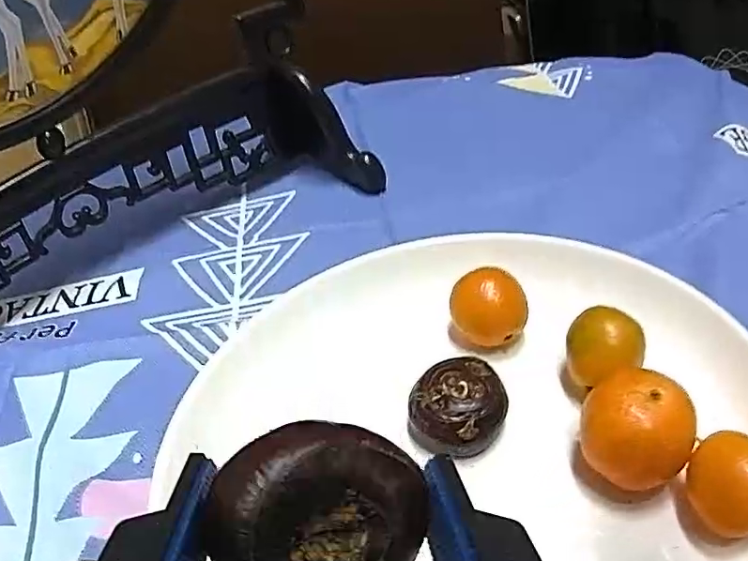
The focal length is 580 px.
Sorting items by how far they are from the camera, farthest first, does the dark purple fruit at (317, 516) come after the small dark fruit at (458, 402)?
Answer: yes
Sorting the dark purple fruit at (317, 516) and the small dark fruit at (458, 402) by pixel x in ascending order, which comes first, the dark purple fruit at (317, 516) or the small dark fruit at (458, 402)?
Answer: the dark purple fruit
If x-coordinates increased from the right edge toward the left edge, would the dark purple fruit at (317, 516) have a lower x-coordinate than the small dark fruit at (458, 402)?
Answer: no
If the rule is 'grab the small dark fruit at (458, 402) unless it is closer to the camera than the dark purple fruit at (317, 516)', should the small dark fruit at (458, 402) be grabbed?
Answer: yes
